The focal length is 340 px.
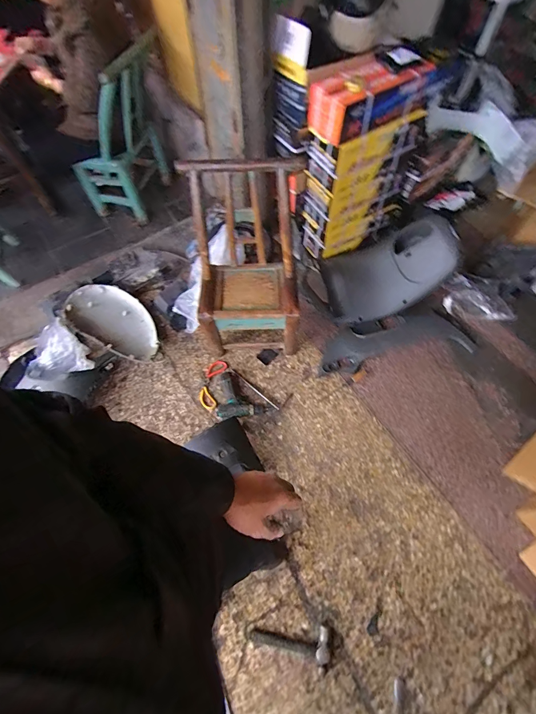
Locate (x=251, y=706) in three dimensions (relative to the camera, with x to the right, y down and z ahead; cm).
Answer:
(-5.1, 109.8, 106.7)

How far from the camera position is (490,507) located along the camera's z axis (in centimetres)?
127.7

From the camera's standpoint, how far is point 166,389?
4.944 ft

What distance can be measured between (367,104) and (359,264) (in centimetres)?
62.9

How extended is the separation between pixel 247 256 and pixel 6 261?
4.138 feet

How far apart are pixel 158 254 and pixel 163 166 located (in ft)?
1.900

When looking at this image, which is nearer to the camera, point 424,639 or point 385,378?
point 424,639

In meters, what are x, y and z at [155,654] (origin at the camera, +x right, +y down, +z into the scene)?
(-0.064, 0.170, 0.194)

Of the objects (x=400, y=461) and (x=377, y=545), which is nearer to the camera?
(x=377, y=545)

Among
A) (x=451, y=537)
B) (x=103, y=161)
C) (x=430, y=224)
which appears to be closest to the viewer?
(x=451, y=537)

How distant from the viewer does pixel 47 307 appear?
1670 mm

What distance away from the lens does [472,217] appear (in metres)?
2.103

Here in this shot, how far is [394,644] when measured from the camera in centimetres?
112.9

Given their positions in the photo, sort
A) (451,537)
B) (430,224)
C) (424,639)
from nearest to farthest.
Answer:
(424,639) → (451,537) → (430,224)

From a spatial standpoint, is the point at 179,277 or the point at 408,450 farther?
the point at 179,277

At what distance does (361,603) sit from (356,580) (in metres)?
0.069

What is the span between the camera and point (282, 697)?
107.2cm

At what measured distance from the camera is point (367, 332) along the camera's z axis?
5.165 feet

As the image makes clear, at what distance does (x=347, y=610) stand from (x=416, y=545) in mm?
337

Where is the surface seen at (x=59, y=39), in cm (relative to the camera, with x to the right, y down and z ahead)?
(-85.8, -130.7, 139.7)

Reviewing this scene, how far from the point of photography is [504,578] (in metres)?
1.205

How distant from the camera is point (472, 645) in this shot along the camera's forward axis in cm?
112.0

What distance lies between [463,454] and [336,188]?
1200mm
